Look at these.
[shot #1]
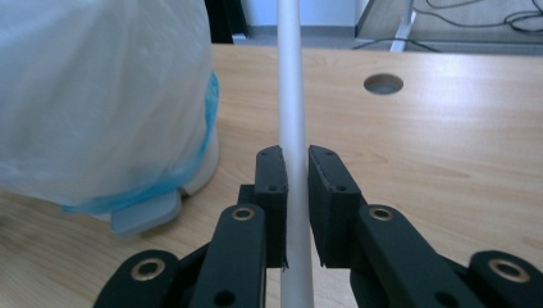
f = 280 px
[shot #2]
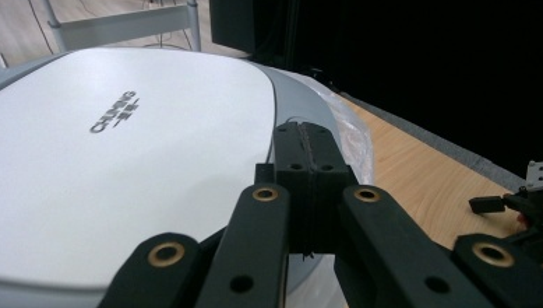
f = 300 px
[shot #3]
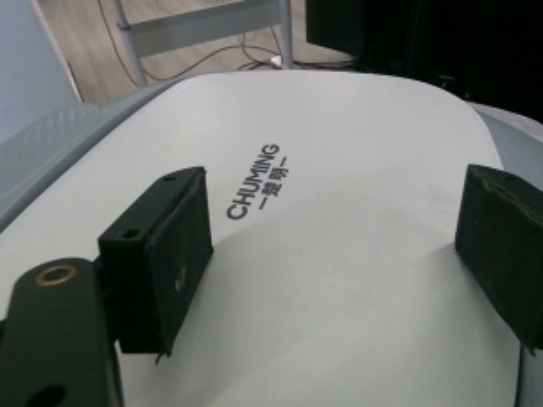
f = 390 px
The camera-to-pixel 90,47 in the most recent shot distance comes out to 2418 mm.
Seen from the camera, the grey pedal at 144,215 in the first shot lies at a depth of 261 mm.
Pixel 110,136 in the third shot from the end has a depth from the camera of 180 mm.
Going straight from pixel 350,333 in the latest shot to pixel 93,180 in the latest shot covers 101 mm.
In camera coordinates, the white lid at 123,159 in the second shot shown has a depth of 134 mm.
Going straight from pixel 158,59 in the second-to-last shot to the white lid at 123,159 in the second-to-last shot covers 100 mm.
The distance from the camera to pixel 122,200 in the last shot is 124 mm.
